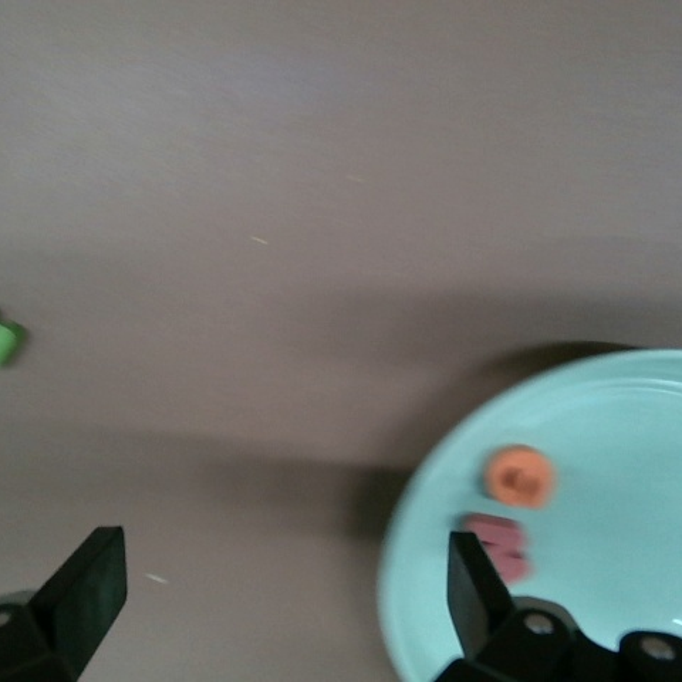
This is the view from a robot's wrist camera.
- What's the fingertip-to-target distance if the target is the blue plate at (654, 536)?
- My estimate: 165 millimetres.
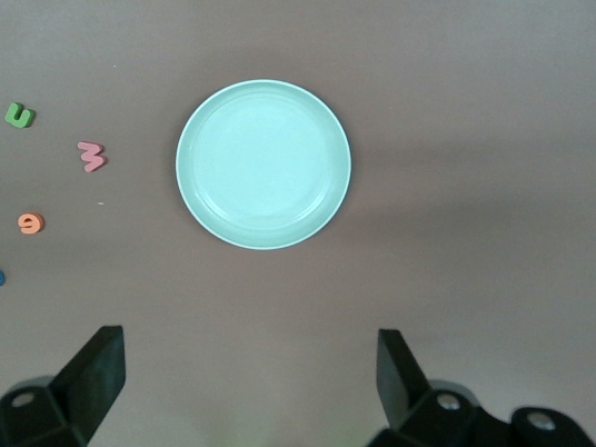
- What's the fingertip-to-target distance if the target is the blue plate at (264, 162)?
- My estimate: 356 millimetres.
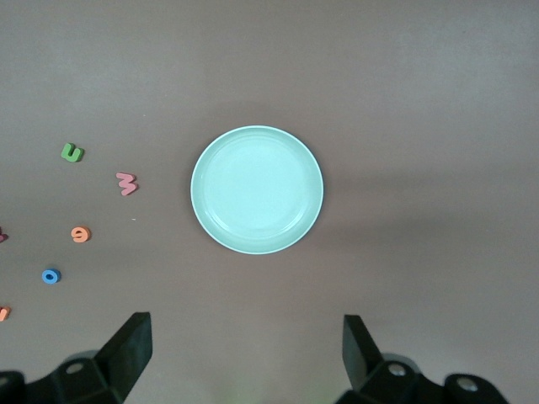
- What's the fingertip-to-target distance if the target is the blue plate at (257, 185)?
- My estimate: 355 millimetres.
